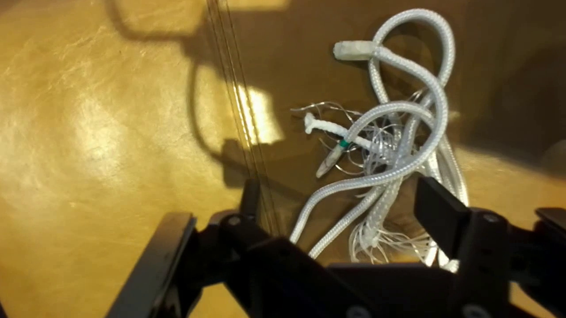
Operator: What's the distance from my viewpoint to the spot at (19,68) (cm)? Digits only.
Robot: 21.8
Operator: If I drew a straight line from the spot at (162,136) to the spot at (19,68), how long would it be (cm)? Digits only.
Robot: 10.4
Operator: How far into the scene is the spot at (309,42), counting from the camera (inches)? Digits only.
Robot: 8.2
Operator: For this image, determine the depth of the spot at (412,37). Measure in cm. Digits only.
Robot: 20.2
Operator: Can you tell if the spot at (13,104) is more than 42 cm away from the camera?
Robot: No.
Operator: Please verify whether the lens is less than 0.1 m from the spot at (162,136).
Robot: No.
